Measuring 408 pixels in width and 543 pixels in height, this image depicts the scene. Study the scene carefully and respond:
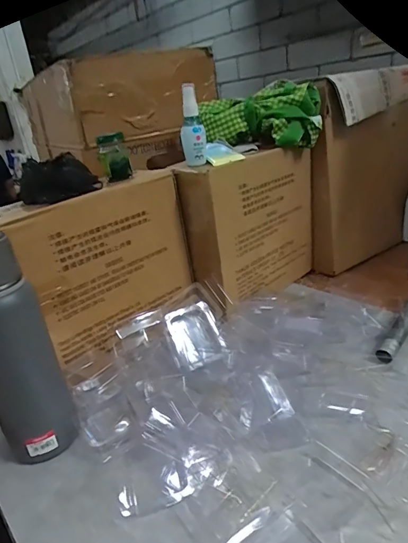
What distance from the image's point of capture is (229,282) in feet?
2.24

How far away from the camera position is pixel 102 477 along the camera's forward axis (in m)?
0.45

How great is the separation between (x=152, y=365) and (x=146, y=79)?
55.9 centimetres

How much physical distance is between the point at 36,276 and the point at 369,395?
446mm

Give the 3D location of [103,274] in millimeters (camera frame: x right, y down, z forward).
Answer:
(-147, 5, 586)

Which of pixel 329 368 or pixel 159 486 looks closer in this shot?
pixel 159 486

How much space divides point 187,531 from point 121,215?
404mm

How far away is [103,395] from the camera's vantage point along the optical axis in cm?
52.8

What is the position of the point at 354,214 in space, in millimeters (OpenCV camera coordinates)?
(308, -117, 818)

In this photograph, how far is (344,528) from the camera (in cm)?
36.1

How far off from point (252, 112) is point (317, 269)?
1.154ft

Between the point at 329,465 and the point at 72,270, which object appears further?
the point at 72,270

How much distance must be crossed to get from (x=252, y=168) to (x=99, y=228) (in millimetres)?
278

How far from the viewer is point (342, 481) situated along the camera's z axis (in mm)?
404

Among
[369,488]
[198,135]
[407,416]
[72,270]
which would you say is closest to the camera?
[369,488]

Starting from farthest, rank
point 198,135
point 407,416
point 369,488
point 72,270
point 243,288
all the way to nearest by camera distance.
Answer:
point 243,288 → point 198,135 → point 72,270 → point 407,416 → point 369,488

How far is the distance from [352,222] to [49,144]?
2.485ft

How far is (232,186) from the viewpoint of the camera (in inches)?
25.33

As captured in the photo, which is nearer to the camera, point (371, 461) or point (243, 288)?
point (371, 461)

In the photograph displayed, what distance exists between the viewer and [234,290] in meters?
0.70

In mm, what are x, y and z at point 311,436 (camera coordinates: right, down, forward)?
(121, 187, 452)

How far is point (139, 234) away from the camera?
0.62 m

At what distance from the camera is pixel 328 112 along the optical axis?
0.74m
